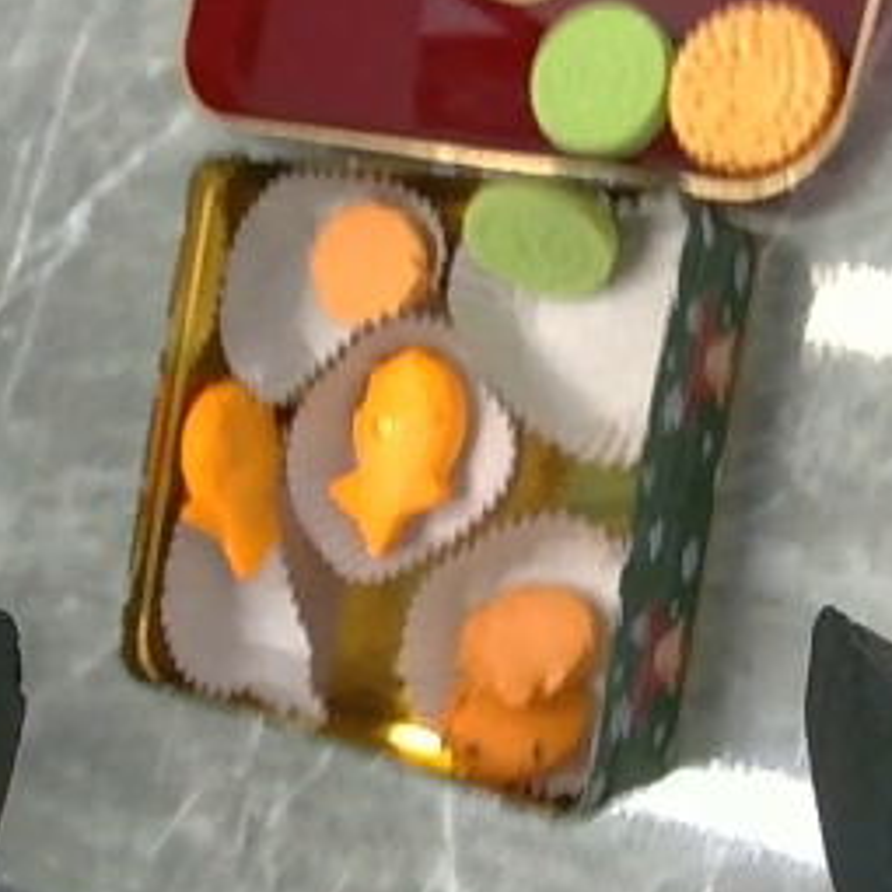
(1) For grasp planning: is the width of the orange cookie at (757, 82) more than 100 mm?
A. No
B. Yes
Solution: A.
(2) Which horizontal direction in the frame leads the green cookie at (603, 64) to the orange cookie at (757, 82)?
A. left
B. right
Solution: B.
